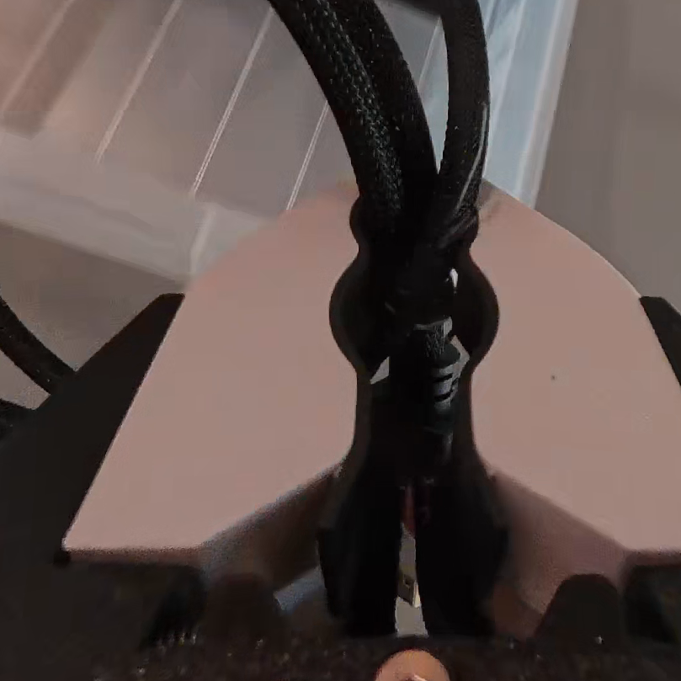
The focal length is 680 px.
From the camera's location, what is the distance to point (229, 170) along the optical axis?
0.838 ft

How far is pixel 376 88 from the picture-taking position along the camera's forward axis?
3.98 inches

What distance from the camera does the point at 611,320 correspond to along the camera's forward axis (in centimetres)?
8.8

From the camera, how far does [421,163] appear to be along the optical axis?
0.350ft

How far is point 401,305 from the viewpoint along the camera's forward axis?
0.11 metres

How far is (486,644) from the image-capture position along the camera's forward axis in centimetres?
5.7

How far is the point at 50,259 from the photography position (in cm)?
24.0

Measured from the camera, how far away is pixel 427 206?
108 mm

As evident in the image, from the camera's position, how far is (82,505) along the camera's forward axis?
75 millimetres
